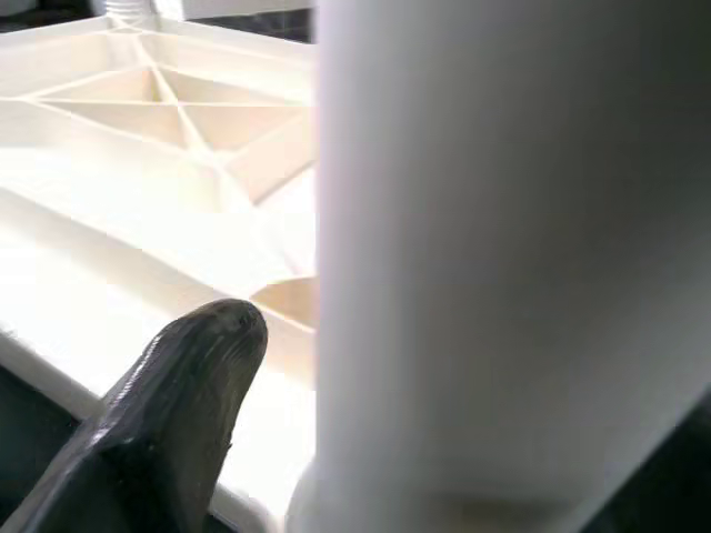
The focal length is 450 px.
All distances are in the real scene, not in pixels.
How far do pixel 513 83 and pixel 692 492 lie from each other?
0.060 metres

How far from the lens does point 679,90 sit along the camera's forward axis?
55 millimetres

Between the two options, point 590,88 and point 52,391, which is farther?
point 52,391

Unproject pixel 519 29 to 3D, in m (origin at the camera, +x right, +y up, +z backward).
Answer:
(0.028, 0.039, -0.075)

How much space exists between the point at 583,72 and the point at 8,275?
0.203 metres

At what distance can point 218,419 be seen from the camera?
0.070m

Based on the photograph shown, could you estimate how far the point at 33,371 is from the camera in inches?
5.83

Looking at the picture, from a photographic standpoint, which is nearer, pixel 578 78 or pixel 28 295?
pixel 578 78

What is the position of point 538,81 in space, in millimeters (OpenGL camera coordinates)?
(25, 24, -60)

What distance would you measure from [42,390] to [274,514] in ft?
0.319

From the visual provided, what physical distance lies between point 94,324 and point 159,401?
11.7cm

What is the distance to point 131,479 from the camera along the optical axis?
0.056m

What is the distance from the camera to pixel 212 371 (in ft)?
0.231

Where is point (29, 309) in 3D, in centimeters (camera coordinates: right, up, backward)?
(-11.7, -1.8, -16.1)

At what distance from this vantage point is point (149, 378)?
6.4cm

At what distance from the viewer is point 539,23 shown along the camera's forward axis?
2.40 inches

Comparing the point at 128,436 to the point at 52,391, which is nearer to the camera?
the point at 128,436

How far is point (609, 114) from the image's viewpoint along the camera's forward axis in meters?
0.057

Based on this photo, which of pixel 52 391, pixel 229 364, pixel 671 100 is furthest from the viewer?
pixel 52 391

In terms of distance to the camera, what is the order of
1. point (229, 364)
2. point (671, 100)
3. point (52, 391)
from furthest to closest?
point (52, 391), point (229, 364), point (671, 100)

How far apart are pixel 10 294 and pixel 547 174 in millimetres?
188

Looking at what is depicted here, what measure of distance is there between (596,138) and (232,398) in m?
0.067

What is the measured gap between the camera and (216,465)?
0.229ft
